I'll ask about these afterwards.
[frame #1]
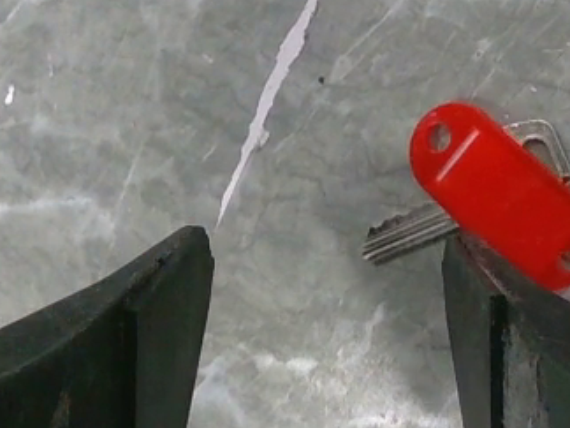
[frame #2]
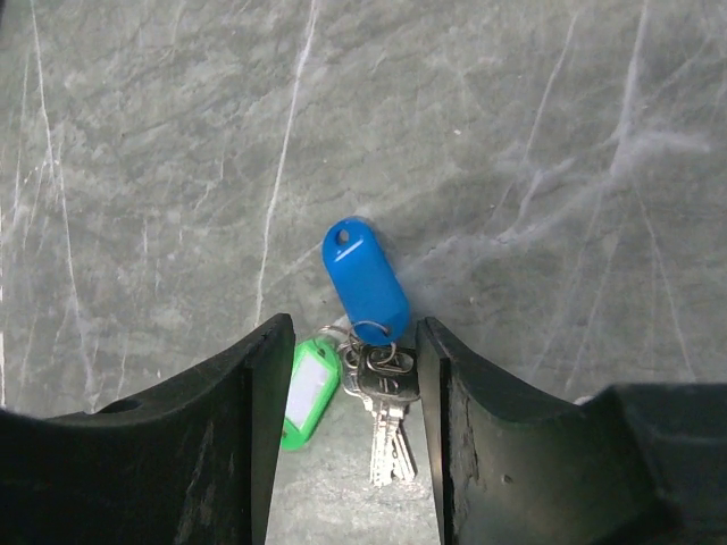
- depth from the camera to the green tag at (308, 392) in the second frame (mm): 172
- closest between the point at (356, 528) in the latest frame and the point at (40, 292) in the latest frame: point at (356, 528) in the latest frame
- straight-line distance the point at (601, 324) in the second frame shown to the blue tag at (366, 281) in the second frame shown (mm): 75
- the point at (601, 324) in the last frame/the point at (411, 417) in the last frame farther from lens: point at (411, 417) in the last frame
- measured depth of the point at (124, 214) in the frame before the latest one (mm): 214
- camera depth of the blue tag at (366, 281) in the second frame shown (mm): 156
